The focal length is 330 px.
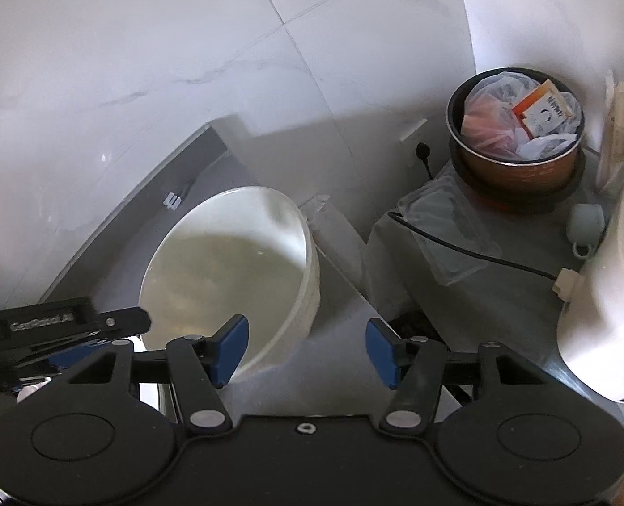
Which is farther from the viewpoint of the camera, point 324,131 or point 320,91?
point 324,131

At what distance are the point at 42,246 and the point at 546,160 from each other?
0.696m

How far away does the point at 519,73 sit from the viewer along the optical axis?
0.404 metres

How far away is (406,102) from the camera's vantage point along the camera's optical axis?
22.14 inches

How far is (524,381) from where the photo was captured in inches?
2.73

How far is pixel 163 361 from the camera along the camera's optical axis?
3.24 inches

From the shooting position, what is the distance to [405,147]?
2.081 feet

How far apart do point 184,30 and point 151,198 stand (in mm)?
223

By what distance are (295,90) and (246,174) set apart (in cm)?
16.1

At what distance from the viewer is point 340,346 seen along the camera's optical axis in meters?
0.234

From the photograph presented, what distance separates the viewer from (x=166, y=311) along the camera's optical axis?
0.223 metres

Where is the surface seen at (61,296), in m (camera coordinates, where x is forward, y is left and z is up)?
(0.400, 0.382, -0.069)

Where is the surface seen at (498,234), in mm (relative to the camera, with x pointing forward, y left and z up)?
(455, -287, 27)

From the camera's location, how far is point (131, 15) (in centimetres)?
26.4

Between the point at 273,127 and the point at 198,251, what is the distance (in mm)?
268

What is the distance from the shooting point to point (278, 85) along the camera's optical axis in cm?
42.3

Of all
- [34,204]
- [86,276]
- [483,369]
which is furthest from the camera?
[86,276]

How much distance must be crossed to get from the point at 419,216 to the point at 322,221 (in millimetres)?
167

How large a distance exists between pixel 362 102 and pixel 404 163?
0.194 metres

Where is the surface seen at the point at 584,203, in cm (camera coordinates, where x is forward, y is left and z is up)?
(39.6, -43.6, 7.5)

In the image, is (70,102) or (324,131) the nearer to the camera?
(70,102)

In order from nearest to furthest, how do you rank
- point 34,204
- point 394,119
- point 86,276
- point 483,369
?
1. point 483,369
2. point 34,204
3. point 86,276
4. point 394,119

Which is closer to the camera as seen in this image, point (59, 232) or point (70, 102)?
point (70, 102)
